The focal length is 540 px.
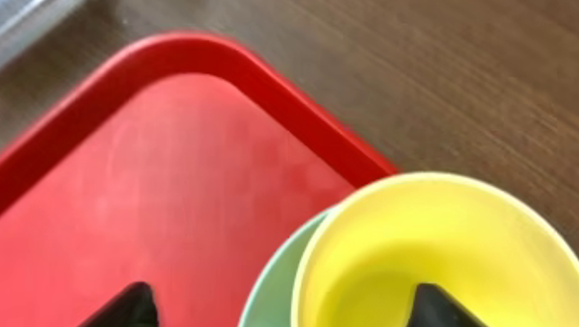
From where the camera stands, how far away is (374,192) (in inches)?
5.97

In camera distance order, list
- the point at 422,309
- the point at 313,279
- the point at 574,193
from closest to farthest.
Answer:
the point at 422,309 → the point at 313,279 → the point at 574,193

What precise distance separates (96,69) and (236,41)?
2.60 inches

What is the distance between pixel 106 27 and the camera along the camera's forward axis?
0.27 meters

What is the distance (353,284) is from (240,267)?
0.256ft

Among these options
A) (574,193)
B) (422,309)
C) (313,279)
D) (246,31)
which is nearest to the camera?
(422,309)

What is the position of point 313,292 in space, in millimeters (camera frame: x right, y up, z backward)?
(7, -34, -150)

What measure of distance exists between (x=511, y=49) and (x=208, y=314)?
0.19 m

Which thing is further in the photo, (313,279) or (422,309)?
(313,279)

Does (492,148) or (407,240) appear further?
(492,148)

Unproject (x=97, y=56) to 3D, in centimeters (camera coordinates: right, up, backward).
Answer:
(-9.5, 5.3, -26.5)

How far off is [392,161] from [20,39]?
7.53 inches

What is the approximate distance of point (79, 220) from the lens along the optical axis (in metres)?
0.24

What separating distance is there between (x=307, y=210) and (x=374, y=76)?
0.243 feet

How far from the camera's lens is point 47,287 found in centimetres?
22.8

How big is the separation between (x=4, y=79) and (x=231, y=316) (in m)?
0.16

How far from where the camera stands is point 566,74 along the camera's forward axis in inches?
10.22

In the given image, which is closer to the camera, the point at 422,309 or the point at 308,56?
the point at 422,309

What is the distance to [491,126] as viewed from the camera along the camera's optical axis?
9.89 inches

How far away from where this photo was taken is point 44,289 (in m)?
0.23

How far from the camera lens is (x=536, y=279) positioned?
151mm

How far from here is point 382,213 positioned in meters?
0.16

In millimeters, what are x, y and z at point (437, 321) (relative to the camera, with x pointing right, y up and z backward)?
(21, -23, -81)
